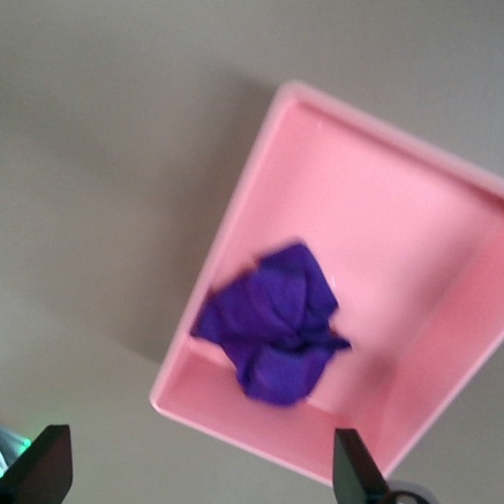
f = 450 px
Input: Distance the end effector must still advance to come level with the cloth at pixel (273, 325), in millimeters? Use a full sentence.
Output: The approach-axis offset between the TCP and the cloth at pixel (273, 325) is 308 mm.
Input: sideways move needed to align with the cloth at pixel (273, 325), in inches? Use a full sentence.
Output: The arm's lateral step to align the jaws with the cloth at pixel (273, 325) is 2.1 in right.
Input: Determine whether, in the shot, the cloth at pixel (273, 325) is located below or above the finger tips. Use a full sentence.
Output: In the shot, the cloth at pixel (273, 325) is above the finger tips.
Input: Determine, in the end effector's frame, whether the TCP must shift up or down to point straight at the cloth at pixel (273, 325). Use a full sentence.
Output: In the gripper's frame, the vertical direction toward the cloth at pixel (273, 325) is down.
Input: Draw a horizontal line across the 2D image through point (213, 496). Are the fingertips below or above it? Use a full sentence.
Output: The fingertips appear above point (213, 496) in the 2D image.
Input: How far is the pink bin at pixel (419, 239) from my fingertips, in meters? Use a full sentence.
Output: The Euclidean distance from the gripper fingertips to the pink bin at pixel (419, 239) is 0.348 m.
